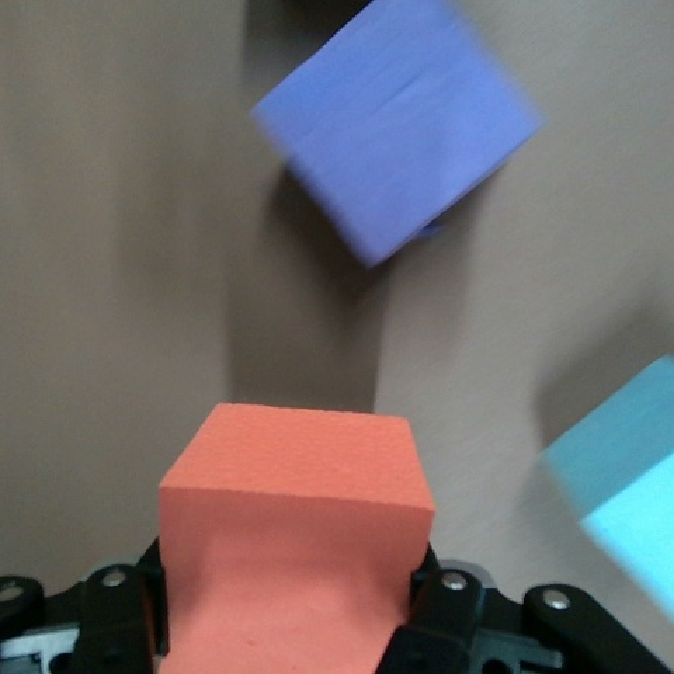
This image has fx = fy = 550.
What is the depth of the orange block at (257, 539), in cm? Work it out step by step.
Physical size ≈ 5.8 cm
Opposite edges: (160, 539), (427, 539)
Size in the image = 427 - 160 = 267 px
Distance from the camera = focal length × physical size / size in the image = 550 × 5.8 / 267 = 11.9 cm
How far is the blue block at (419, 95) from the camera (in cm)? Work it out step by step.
Physical size ≈ 6.4 cm
Opposite edges: (307, 189), (481, 45)
Size in the image = √((481 - 307)² + (189 - 45)²) = 226 px
Distance from the camera = focal length × physical size / size in the image = 550 × 6.4 / 226 = 15.6 cm
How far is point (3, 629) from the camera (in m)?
0.099
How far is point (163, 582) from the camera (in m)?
0.123
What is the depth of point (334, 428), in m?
0.154
